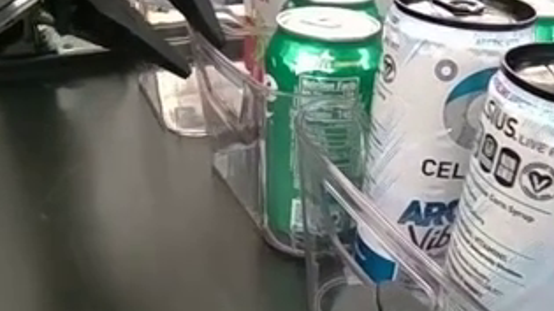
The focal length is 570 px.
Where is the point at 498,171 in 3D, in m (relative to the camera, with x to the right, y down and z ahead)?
(0.066, 0.005, 0.167)

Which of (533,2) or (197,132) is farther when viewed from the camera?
(197,132)

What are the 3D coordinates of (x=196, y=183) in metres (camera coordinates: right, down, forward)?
(-0.057, 0.021, 0.412)

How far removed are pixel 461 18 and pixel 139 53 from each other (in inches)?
7.55

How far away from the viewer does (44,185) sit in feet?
1.33

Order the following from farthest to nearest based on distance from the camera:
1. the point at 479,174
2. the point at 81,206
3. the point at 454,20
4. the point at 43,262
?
the point at 81,206, the point at 43,262, the point at 454,20, the point at 479,174

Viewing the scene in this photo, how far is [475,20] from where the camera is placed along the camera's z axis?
8.20 inches

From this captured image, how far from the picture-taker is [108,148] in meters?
0.45

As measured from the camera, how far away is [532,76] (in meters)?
0.16

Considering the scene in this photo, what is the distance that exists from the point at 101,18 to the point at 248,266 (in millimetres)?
160

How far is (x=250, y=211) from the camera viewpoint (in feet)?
1.23

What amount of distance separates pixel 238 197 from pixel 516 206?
248mm

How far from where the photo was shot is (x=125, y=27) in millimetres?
319

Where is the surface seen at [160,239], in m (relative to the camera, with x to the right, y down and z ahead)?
(-0.072, 0.053, 0.354)

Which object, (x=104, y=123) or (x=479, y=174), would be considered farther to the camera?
(x=104, y=123)

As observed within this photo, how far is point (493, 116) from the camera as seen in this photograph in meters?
0.17

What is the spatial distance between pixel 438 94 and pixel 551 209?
64 millimetres

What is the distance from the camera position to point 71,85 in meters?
0.56

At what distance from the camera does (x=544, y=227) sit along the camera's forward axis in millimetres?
160

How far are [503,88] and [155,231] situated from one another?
254 mm

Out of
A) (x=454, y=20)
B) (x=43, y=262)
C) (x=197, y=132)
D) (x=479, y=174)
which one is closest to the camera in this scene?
(x=479, y=174)

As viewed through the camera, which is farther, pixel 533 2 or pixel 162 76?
pixel 162 76

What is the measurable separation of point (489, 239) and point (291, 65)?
0.14 metres
